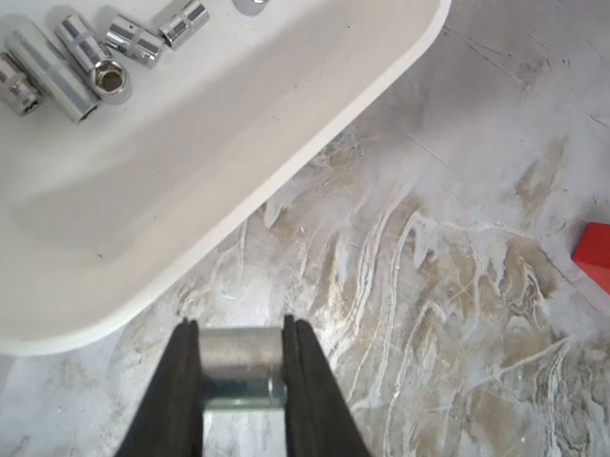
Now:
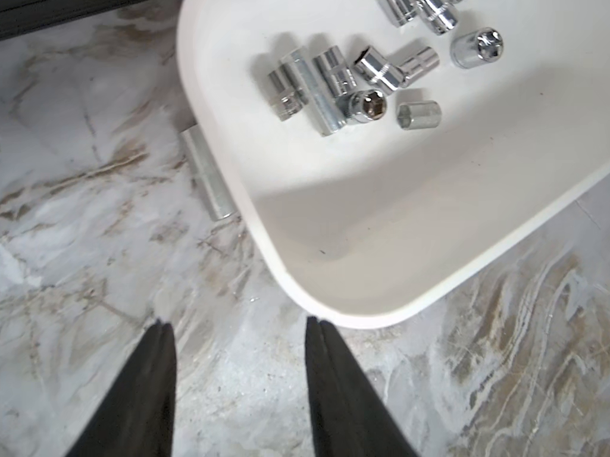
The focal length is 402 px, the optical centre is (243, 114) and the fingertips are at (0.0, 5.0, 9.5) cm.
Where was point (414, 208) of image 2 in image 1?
[200, 183]
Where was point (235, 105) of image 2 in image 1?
out of view
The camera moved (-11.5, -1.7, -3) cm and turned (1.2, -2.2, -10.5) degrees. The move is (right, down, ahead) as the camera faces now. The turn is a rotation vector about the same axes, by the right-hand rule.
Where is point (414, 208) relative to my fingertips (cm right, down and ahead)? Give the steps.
In image 1: (200, 183)
Lens distortion: small
Without the rotation = (200, 183) rotated by (-1.2, 2.2, 10.5) degrees = (203, 184)
Disparity in x = 203 - 414 = -211 px
Pixels from centre = 203 - 243 = -40 px
Depth = (focal length · move right - pixels from centre · move ahead) / disparity = (402 · (-11.5) - (-40) · (-3)) / (-211) = (-4623 - 120) / (-211) = -4743 / (-211) = 22.5 cm
Right of the camera ≈ 9.6 cm
Down from the camera ≈ 4.9 cm
Offset = (right, down, depth) - fingertips = (9.6, 4.9, 22.5) - (0.0, 5.0, 9.5) = (9.6, -0.1, 13.0) cm
Would closing now pinch that exact spot? no
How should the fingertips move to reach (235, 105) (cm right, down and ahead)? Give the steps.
In image 1: out of view, so can't triangulate
Depth ≈ 21.9 cm
Right of the camera = (x - centre x) · depth / focal length = (235 - 243) · 21.9 / 402 = -0.4 cm
Down from the camera = (y - centre y) · depth / focal length = (105 - 114) · 21.9 / 402 = -0.5 cm
Offset = (right, down, depth) - fingertips = (-0.4, -0.5, 21.9) - (0.0, 5.0, 9.5) = (-0.4, -5.5, 12.4) cm
Would closing now pinch that exact spot? no
